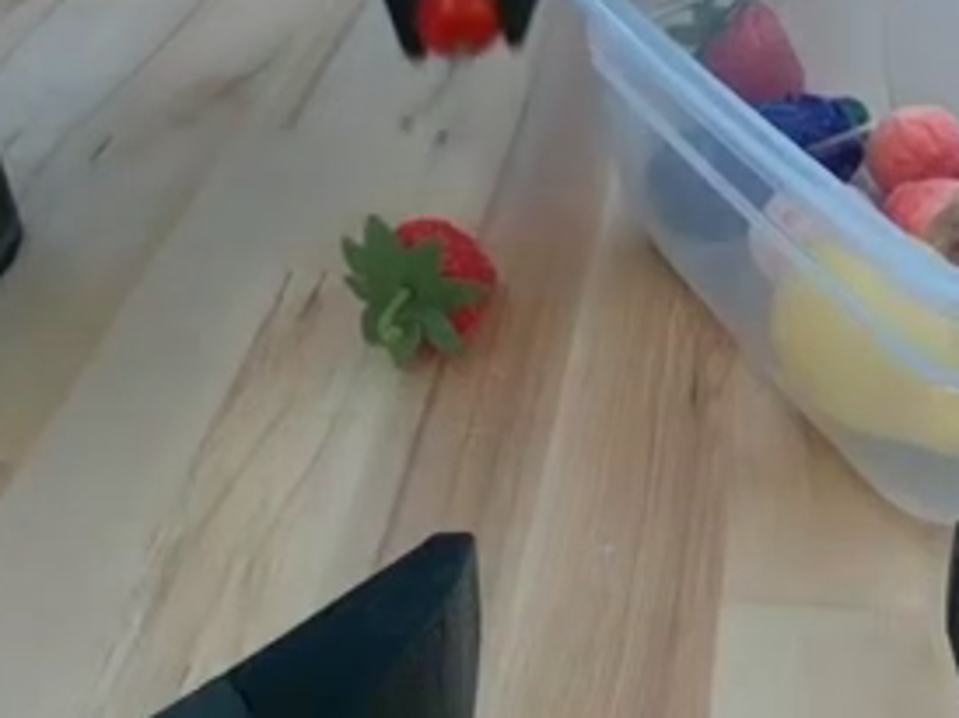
the strawberry located at <425, 278> distance to camera (cm): 28
the strawberry located at <425, 278> width (real) (cm): 4
the red cherry located at <456, 19> distance to camera (cm): 32
the pink fruit located at <922, 145> depth estimate (cm): 31
